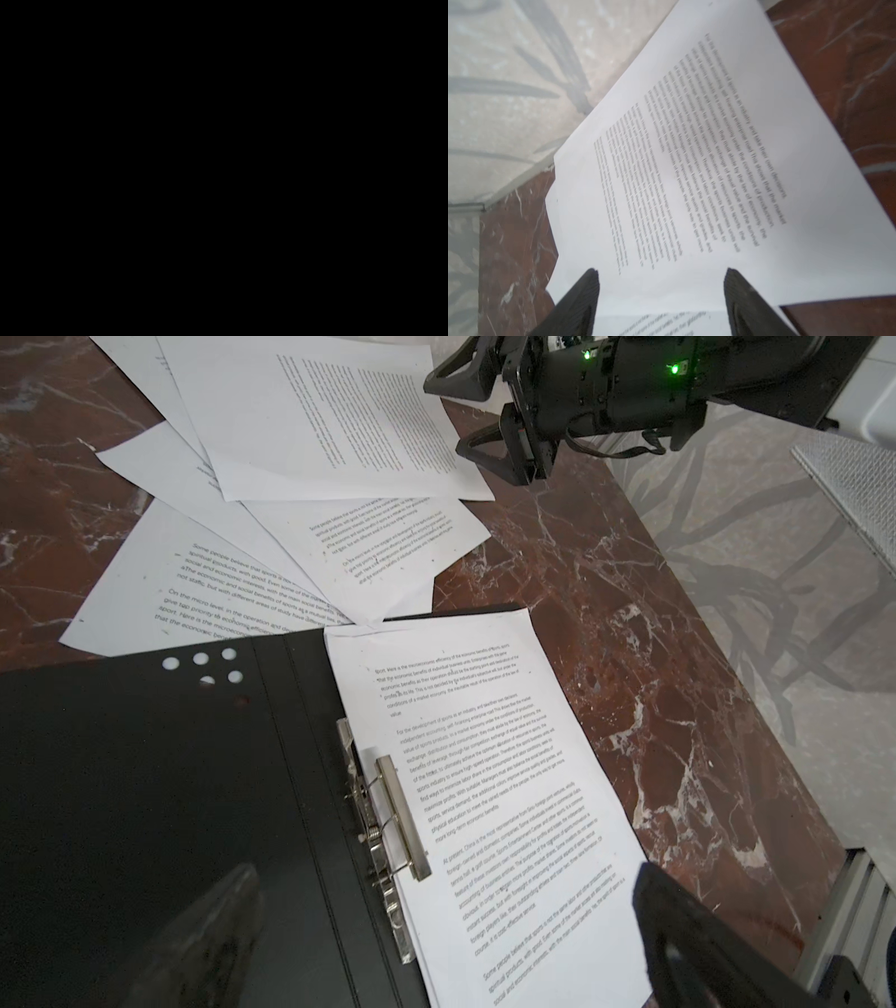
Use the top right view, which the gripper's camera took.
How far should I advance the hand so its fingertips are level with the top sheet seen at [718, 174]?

Ignoring sideways offset, the top sheet seen at [718, 174] is ahead of the fingertips along the approach axis by 6.3 cm.

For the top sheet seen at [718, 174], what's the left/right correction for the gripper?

The horizontal offset in the image from the tool tip to the top sheet seen at [718, 174] is 4.5 cm right.

